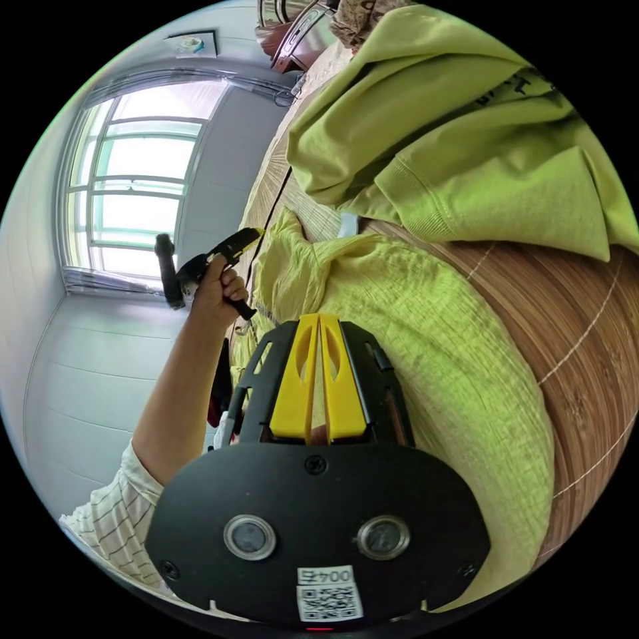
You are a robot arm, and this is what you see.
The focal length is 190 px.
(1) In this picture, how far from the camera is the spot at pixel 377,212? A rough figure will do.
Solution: The spot at pixel 377,212 sits about 17 cm away.
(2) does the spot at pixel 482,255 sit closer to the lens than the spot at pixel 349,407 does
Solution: No.
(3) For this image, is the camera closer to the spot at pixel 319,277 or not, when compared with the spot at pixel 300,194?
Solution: Yes.
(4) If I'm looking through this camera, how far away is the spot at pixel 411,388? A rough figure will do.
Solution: It's 13 cm away.
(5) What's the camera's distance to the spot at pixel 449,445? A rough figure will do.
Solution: Around 9 cm.
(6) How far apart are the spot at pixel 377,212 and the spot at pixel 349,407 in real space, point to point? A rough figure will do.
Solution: I'd say 19 cm.
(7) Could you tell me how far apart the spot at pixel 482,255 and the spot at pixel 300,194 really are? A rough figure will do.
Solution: That's roughly 42 cm.
